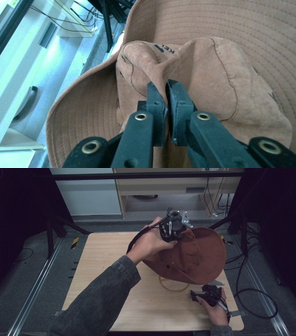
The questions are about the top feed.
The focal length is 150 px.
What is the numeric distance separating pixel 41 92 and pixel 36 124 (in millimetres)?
340

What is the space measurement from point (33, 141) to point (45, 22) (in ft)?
3.46

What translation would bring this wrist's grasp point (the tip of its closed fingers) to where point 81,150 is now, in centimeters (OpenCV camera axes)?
(-3.5, 1.8, -5.7)

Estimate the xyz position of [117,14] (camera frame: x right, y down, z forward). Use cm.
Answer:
(-27.9, -61.7, 135.1)

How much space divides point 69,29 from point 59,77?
503 millimetres

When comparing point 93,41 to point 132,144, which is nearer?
point 132,144

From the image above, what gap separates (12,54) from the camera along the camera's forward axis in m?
1.06

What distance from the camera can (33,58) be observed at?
3.853ft

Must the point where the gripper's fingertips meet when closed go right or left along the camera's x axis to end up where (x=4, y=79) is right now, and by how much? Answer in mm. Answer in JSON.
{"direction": "left", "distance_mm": 1007}

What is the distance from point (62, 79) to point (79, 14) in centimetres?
67.9

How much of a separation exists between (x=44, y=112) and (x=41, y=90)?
0.28m

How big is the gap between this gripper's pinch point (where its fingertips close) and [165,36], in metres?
0.12

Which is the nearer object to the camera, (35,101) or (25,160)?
(25,160)

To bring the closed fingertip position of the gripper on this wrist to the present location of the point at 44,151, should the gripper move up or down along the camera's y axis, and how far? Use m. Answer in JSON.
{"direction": "down", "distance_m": 0.574}

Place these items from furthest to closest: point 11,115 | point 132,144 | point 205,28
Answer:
point 11,115, point 205,28, point 132,144

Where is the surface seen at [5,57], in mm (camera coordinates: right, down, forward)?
(-974, -179, 1026)

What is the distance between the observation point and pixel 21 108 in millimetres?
1595

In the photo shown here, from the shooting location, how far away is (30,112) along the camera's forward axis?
1.55m

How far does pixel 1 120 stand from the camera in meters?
1.07

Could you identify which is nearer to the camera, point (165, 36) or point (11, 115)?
point (165, 36)

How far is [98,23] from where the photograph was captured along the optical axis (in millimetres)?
1628

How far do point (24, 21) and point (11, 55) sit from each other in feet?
0.83

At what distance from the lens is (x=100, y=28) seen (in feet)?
5.22

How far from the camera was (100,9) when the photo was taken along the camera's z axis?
4.182ft

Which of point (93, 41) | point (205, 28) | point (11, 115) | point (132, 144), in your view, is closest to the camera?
point (132, 144)

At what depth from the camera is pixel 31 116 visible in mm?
1526

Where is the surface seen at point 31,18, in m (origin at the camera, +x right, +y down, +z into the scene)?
(-0.858, -0.480, 1.102)
